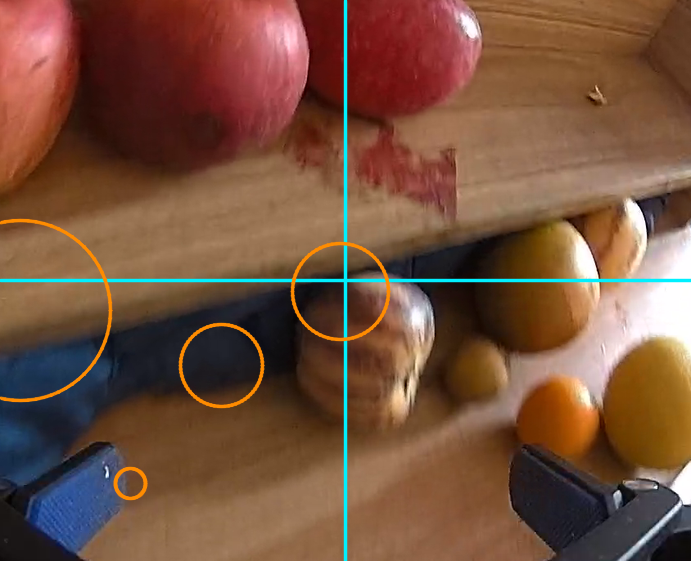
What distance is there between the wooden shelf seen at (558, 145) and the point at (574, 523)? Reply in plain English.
Best guess: 201 mm.
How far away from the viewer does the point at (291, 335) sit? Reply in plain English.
213 mm, roughly.
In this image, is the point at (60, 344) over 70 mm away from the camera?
Yes.
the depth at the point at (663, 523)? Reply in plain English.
That's 78 mm.
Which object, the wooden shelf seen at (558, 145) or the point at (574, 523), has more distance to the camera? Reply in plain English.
The wooden shelf seen at (558, 145) sits farther back.
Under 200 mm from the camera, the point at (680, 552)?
Yes.
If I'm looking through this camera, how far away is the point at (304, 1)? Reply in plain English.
192 mm or so.
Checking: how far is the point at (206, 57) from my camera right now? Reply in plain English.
That's 145 mm.
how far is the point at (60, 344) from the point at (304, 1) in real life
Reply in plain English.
They're about 136 mm apart.
